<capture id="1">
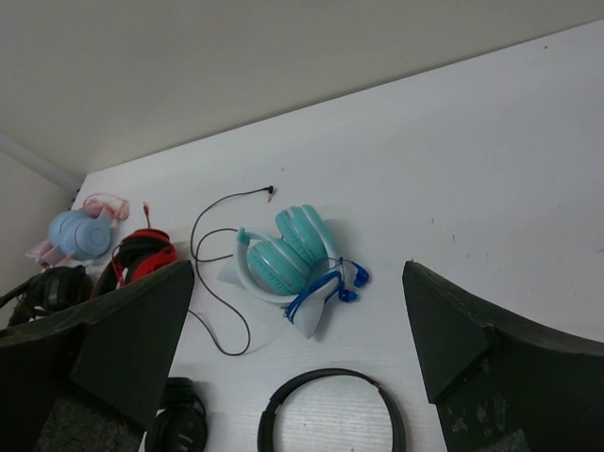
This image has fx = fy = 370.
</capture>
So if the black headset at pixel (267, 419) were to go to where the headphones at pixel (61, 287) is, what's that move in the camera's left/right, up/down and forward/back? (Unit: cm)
left 37cm, up 12cm, forward 20cm
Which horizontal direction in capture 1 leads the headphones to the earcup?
right
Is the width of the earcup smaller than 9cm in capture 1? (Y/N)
Y
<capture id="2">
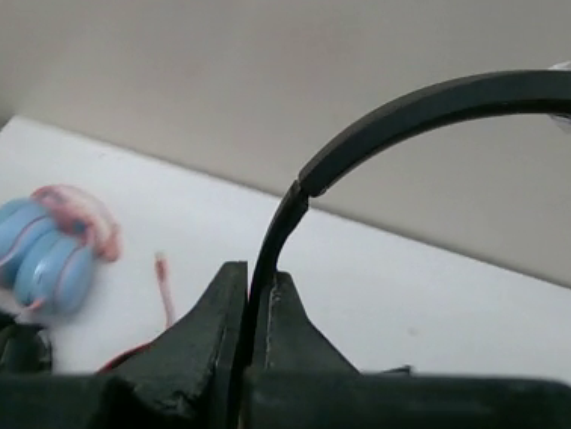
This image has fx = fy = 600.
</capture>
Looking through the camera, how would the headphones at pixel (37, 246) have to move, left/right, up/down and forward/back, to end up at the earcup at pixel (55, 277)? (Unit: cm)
right 2cm, down 3cm, back 1cm
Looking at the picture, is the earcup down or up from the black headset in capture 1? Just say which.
up
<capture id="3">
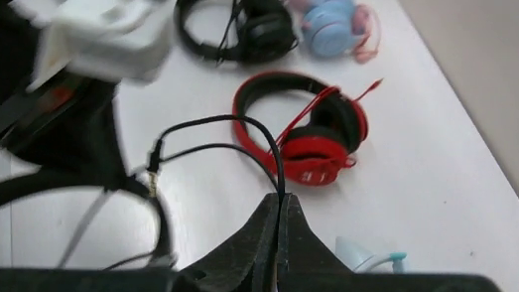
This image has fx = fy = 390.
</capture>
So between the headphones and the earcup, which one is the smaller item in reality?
the earcup
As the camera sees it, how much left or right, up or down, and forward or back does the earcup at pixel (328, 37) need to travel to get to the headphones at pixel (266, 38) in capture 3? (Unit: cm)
left 9cm, down 2cm, back 5cm
